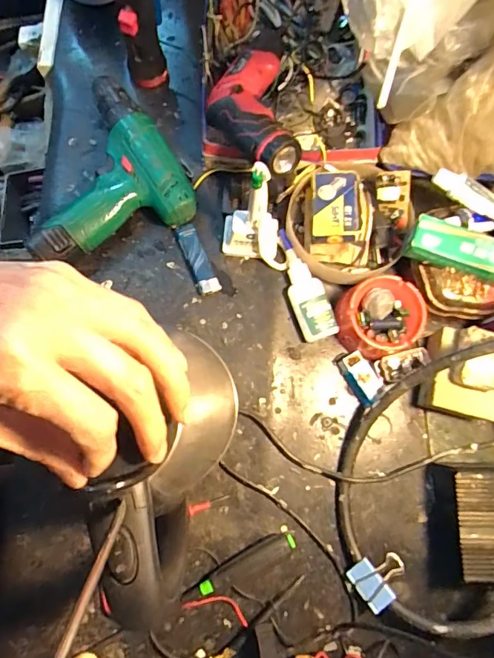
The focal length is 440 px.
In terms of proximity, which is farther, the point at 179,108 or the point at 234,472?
the point at 179,108

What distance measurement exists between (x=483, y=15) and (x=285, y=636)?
0.613m

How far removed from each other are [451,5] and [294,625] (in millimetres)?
537

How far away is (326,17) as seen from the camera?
0.526 m

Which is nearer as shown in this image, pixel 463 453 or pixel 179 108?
pixel 463 453

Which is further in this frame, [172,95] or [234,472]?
[172,95]

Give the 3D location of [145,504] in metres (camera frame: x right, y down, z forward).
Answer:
(-0.059, 0.102, 0.257)

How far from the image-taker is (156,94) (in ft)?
1.750

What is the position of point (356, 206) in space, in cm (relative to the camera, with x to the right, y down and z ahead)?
(11.5, -12.9, 46.5)

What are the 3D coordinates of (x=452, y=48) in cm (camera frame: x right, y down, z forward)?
(18.9, -25.8, 40.6)

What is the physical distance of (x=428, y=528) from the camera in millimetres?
464

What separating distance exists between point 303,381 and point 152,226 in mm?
243

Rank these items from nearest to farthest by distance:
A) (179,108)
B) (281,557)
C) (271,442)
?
(281,557), (271,442), (179,108)

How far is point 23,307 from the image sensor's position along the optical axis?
17.6 centimetres

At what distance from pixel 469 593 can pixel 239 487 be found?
9.99 inches

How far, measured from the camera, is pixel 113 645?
424mm

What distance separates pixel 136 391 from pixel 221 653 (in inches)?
14.10

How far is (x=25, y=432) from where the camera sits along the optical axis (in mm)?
208

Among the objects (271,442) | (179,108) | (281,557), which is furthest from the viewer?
(179,108)

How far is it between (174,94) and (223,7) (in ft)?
0.349

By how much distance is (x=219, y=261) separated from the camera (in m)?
0.502

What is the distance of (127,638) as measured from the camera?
427 mm

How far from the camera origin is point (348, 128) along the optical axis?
1.716 feet
